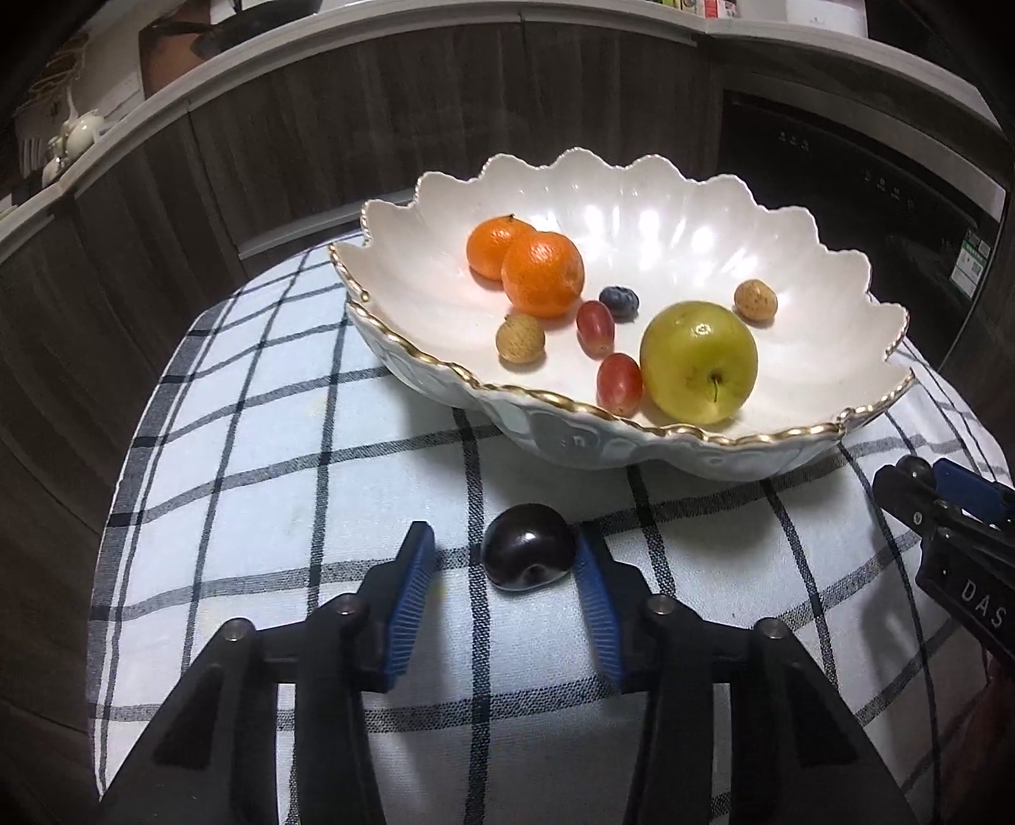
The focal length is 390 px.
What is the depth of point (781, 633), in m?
0.061
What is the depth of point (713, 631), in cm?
7.1
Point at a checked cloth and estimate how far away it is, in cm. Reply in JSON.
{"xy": [285, 444], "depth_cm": 16.2}
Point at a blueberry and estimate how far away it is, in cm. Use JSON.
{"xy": [618, 301], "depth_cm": 18.5}
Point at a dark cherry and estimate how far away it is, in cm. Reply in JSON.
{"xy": [528, 549], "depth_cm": 10.8}
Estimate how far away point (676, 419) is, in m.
0.135
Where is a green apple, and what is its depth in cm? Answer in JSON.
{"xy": [698, 362], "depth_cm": 12.1}
